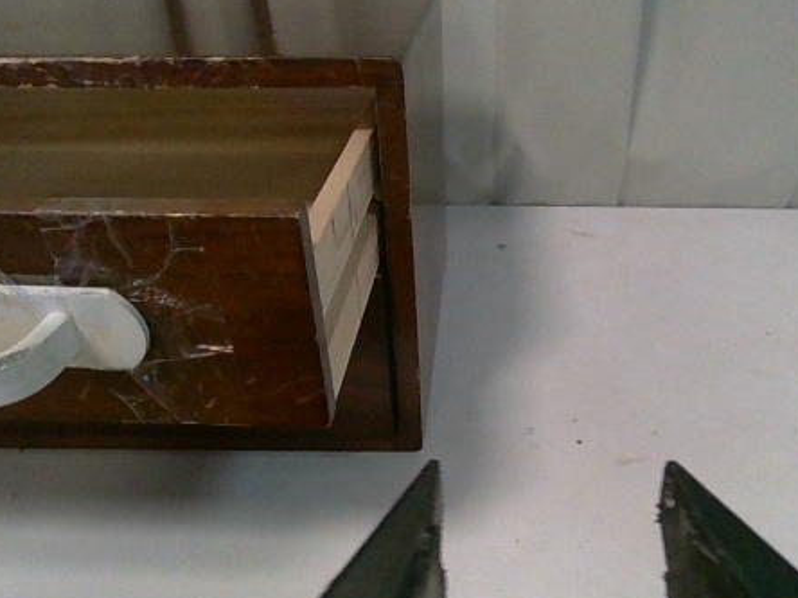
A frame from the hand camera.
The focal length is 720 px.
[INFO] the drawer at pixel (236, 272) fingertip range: 13 centimetres.
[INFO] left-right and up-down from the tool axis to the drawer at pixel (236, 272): Left: 8 centimetres and down: 2 centimetres.
